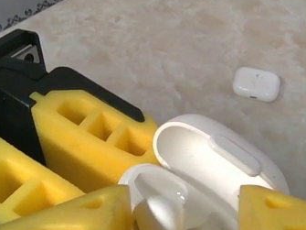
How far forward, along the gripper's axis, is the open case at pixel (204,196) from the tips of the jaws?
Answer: 0.009 m.
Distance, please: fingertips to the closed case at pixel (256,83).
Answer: It measures 0.380 m.
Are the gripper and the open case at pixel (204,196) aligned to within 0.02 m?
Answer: yes
